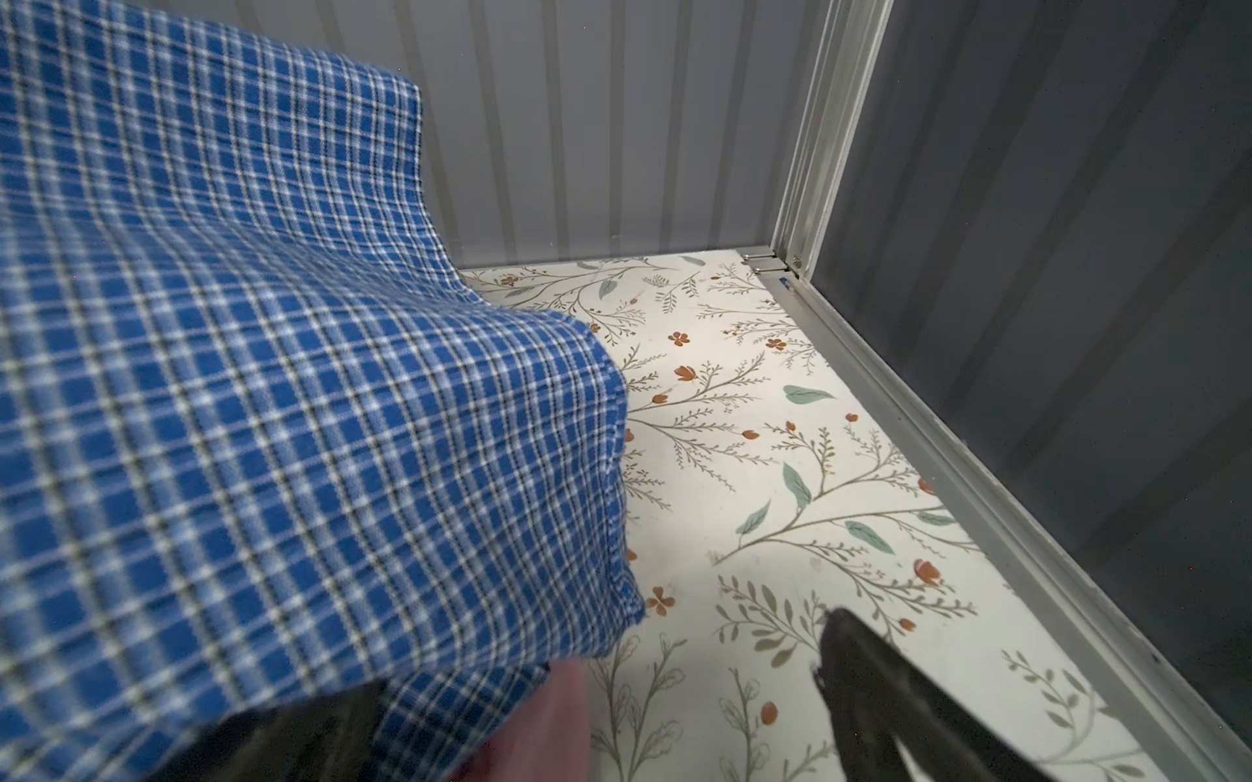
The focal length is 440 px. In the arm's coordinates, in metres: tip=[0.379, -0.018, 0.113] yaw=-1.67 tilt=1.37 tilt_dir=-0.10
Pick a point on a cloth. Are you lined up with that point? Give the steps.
Cloth: at (310, 454)
Where the gripper would land if lowered vertically: (600, 769)
Offset right in the image ≈ -0.046 m
Offset up in the image ≈ 0.005 m
Image right, in the arm's axes = (cos(yaw), sin(yaw)) = (cos(-1.67), sin(-1.67)) = (-0.099, -0.995)
Image up, in the arm's axes = (-sin(yaw), cos(yaw)) = (0.995, -0.099)
Move = offset right × image right + offset up × image up = -0.046 × (-0.099, -0.995) + 0.005 × (0.995, -0.099) = (0.010, 0.045) m
Goal = tip + move = (0.379, -0.018) + (0.010, 0.045) = (0.389, 0.027) m
Distance to move = √(0.010² + 0.045²) = 0.046 m
Lined up (within 0.02 m)? 0.046 ≥ 0.02, so no
